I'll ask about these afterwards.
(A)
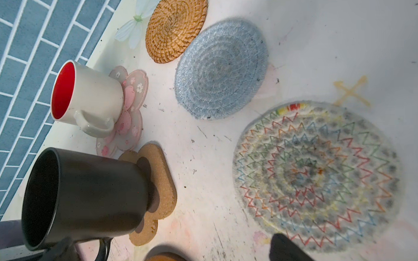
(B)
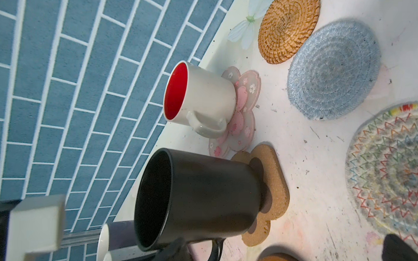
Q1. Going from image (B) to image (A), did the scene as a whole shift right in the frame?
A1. no

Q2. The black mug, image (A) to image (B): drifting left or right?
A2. right

